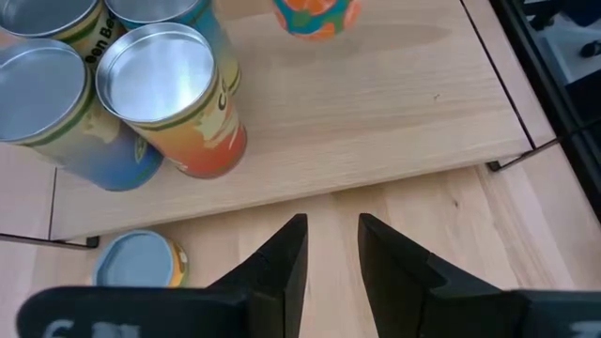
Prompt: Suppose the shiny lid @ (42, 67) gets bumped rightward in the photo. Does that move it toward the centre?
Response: yes

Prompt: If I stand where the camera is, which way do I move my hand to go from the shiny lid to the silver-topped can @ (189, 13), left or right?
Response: right

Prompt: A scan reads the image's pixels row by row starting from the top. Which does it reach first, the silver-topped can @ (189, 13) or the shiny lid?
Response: the silver-topped can

